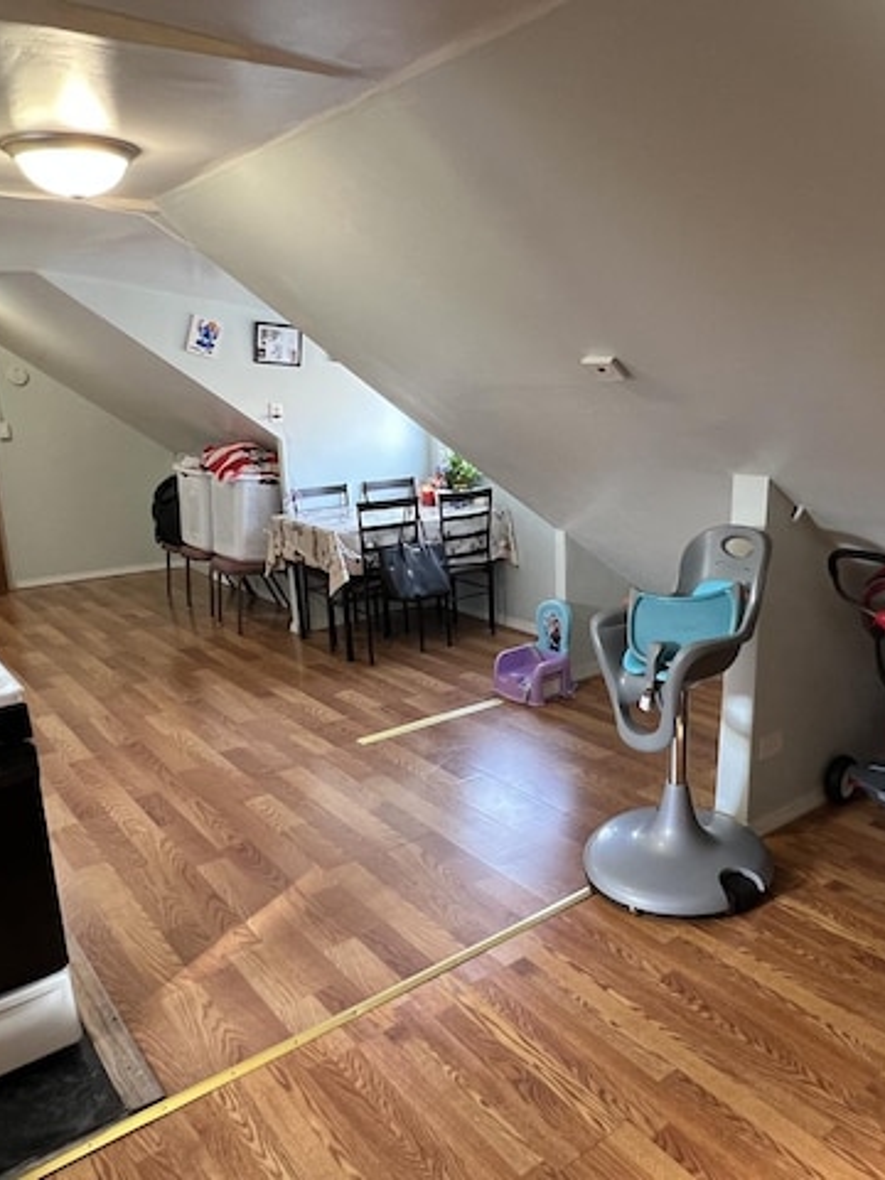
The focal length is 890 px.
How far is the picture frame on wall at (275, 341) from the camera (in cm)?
538.7
